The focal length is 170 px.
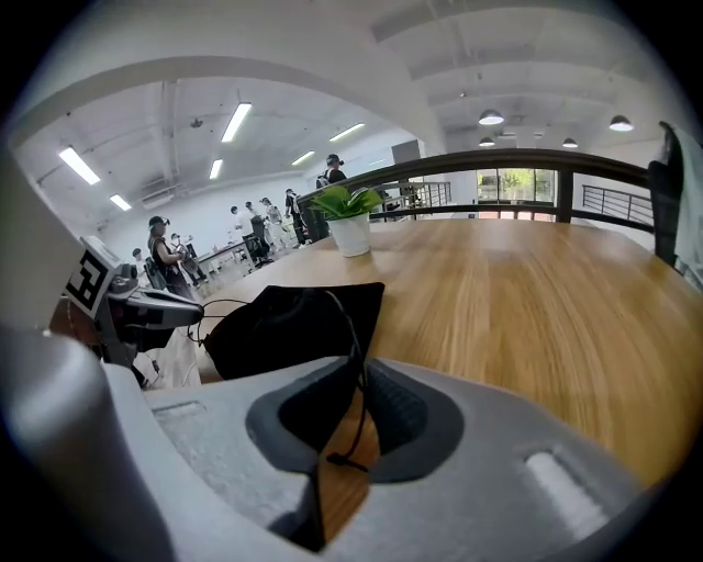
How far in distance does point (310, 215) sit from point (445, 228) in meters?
1.092

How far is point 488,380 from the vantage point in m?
0.095

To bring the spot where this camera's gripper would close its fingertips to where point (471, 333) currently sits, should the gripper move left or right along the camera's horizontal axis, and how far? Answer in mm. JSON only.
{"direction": "right", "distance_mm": 123}

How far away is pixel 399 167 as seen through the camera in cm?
69.5

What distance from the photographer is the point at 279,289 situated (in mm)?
298

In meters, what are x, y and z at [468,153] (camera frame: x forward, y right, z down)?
(0.497, 0.457, -0.489)

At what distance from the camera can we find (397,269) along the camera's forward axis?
11.73 inches

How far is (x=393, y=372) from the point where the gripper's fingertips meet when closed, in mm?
38

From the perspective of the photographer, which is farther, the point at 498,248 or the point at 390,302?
the point at 498,248

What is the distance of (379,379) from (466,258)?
28.5cm

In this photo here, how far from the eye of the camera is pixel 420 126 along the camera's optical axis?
2885 mm

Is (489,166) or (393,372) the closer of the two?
(393,372)

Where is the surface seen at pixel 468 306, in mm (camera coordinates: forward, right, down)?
(171, 134, 37)

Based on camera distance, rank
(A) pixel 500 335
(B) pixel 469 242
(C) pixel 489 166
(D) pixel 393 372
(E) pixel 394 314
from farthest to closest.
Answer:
1. (C) pixel 489 166
2. (B) pixel 469 242
3. (E) pixel 394 314
4. (A) pixel 500 335
5. (D) pixel 393 372

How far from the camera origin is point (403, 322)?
0.587 ft

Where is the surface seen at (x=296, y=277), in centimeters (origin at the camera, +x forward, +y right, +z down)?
(37.7, -13.7, 0.5)

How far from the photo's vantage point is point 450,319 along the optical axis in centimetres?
16.3

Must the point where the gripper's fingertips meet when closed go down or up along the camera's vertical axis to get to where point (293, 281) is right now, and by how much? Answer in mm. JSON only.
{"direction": "up", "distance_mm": 39}

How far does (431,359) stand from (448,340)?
0.028 meters

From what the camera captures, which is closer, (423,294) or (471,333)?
(471,333)

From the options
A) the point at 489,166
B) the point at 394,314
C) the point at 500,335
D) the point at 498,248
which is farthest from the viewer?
the point at 489,166

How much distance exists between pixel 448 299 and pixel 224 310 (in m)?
0.423

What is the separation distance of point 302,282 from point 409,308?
0.230 meters

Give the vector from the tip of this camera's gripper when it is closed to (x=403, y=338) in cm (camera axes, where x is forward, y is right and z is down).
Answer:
(5.2, 5.7, 1.1)

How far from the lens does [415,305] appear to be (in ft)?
0.650

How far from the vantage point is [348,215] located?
0.351 metres

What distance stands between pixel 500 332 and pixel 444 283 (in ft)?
0.348
